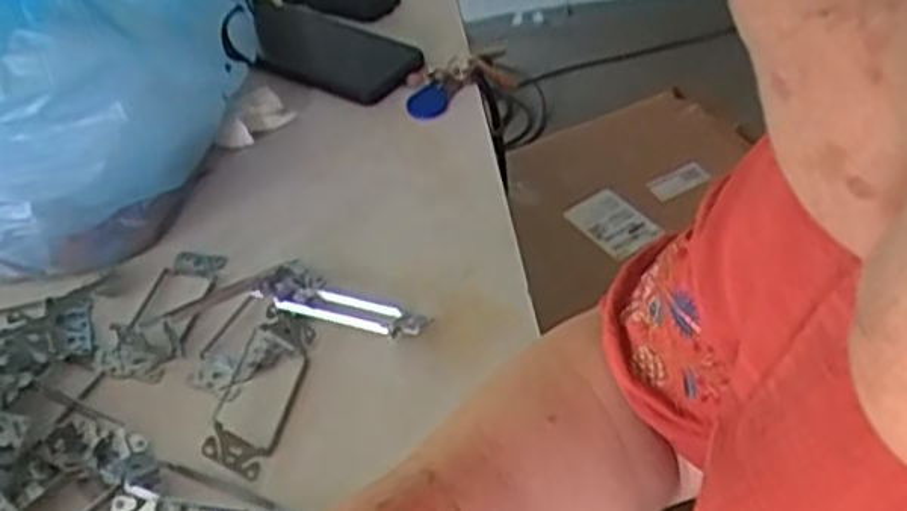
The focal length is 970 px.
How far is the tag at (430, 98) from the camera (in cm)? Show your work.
Endpoints: (406, 101), (449, 101)
True size ≈ 3.3 cm
Size in pixels = 449 - 406 = 43 px
Depth = focal length × true size / size in pixels = 970 × 3.3 / 43 = 74.4 cm
